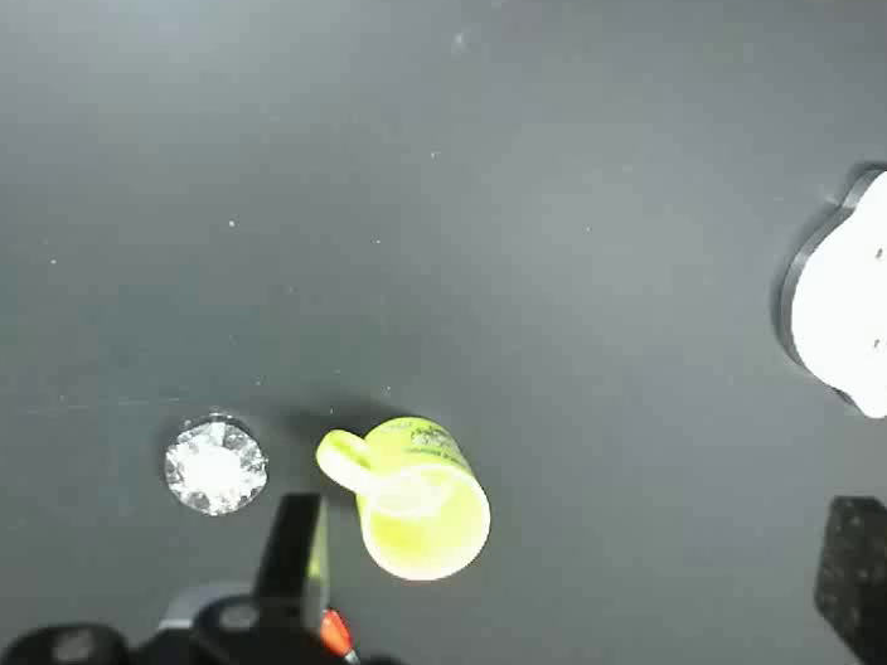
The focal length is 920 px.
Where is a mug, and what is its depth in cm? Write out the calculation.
Location: (426, 517)
Endpoints: (372, 427), (455, 573)
Apparent size = √((455 − 372)² + (573 − 427)²) = 168 px
Real size ≈ 12.1 cm
Distance = focal length × real size ÷ apparent size = 920 × 12.1 ÷ 168 = 66.3 cm
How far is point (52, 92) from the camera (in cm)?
57.9
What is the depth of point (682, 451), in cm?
74.2
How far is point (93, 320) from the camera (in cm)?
63.2
